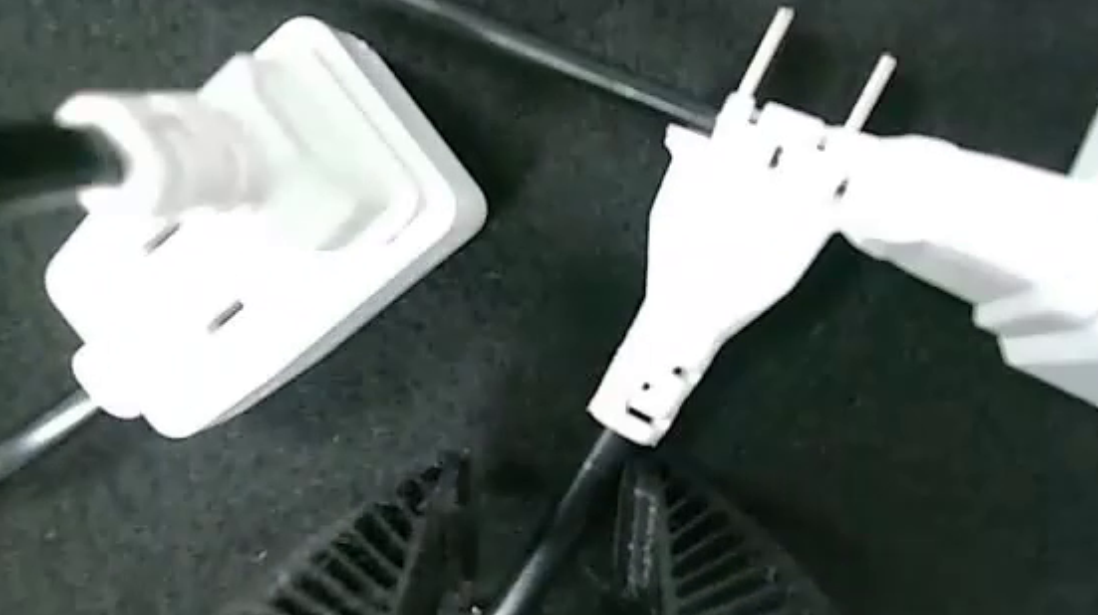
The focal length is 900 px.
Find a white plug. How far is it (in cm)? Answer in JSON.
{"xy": [289, 194], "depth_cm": 9.4}
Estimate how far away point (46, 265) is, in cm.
12.4
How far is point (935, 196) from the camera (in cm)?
8.3
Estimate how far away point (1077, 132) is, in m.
0.10
